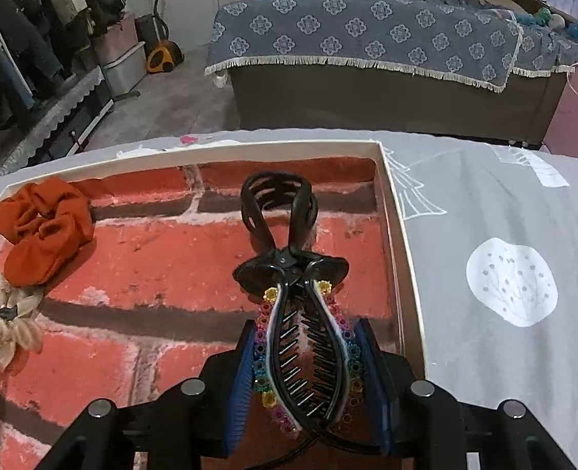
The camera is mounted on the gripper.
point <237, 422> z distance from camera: 0.068 m.
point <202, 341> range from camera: 0.143 m.
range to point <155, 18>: 2.223 m.
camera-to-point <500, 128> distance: 1.295 m.
